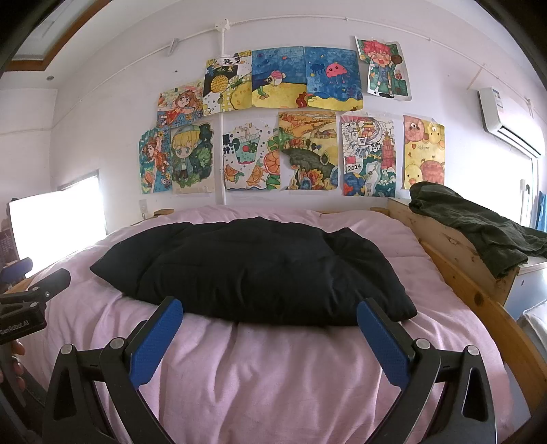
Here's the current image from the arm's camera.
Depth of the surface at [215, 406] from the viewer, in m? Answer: 0.159 m
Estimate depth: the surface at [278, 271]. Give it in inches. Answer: 10.3 in
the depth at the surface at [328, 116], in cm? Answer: 78.3 cm
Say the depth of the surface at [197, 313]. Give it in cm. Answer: 27.5 cm
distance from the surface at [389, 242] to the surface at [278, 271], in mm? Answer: 374 mm
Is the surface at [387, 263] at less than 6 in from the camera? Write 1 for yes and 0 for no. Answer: 0
